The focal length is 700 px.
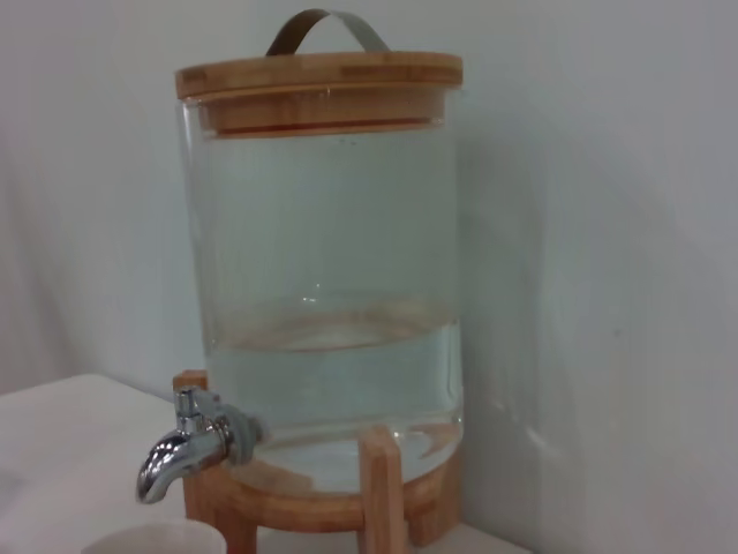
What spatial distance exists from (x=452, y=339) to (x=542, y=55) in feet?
0.586

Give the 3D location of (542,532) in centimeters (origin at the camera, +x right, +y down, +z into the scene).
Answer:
(11.4, 17.4, 48.6)

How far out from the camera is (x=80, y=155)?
0.854 meters

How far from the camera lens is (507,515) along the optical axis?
50.5 centimetres

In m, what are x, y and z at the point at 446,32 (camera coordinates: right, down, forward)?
(0.046, -0.162, 0.461)

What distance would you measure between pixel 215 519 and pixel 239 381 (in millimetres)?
125

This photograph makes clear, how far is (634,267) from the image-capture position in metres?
0.405

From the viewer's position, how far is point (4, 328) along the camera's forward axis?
115.6 cm

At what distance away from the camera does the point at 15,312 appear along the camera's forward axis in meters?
1.104

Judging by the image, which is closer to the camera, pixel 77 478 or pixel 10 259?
pixel 77 478

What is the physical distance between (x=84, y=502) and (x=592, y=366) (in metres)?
0.423

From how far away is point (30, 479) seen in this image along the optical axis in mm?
628

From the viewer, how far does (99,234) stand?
0.857 meters

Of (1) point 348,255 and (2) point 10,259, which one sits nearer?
(1) point 348,255

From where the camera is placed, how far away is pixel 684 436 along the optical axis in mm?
404

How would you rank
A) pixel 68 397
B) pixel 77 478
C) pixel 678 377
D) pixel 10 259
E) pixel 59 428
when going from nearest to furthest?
pixel 678 377, pixel 77 478, pixel 59 428, pixel 68 397, pixel 10 259

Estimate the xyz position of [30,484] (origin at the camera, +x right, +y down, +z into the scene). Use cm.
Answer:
(-30.4, 17.9, 62.0)

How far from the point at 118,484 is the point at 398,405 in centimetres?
36.2

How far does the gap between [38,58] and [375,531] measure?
2.606ft

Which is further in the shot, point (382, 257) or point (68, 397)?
point (68, 397)

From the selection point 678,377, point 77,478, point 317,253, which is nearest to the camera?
point 317,253

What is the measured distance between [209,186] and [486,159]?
0.191 metres

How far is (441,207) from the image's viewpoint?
1.217 ft
